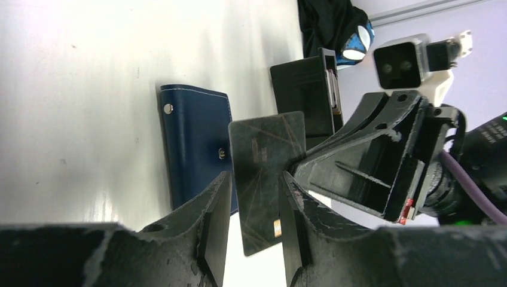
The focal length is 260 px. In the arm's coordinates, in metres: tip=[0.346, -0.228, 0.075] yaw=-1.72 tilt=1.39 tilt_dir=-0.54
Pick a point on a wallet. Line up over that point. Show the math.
Wallet: at (196, 107)
Going straight down, the gripper lands at: (181, 181)
Error right in the image ≈ 0.004 m
Error up in the image ≈ 0.054 m
Image right, in the arm's axes = (cos(yaw), sin(yaw)) = (cos(-1.72), sin(-1.72)) = (-0.149, -0.989)
Image up, in the arm's axes = (-sin(yaw), cos(yaw)) = (0.989, -0.149)
Move = error right · image right + error up · image up = 0.004 · (-0.149, -0.989) + 0.054 · (0.989, -0.149) = (0.053, -0.012) m
New position = tip + move = (0.346, -0.228) + (0.053, -0.012) = (0.399, -0.240) m
Length of the move = √(0.053² + (-0.012)²) = 0.054 m
Lined up already (within 0.02 m)? 0.054 ≥ 0.02, so no
